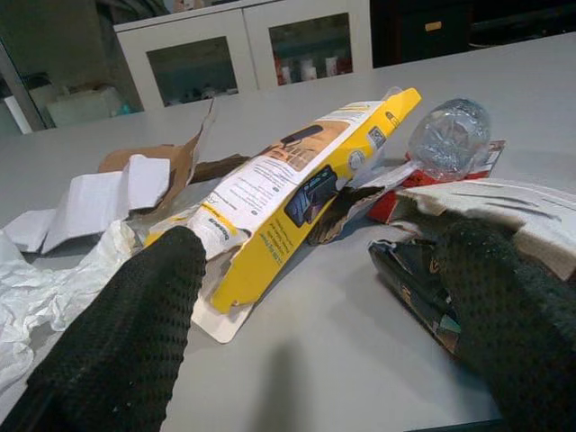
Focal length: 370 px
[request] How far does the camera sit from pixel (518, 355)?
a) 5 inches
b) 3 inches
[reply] b
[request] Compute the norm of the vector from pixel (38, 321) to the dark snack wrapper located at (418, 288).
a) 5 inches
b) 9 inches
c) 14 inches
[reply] b
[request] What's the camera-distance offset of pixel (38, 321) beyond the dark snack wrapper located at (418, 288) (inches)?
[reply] 2 inches
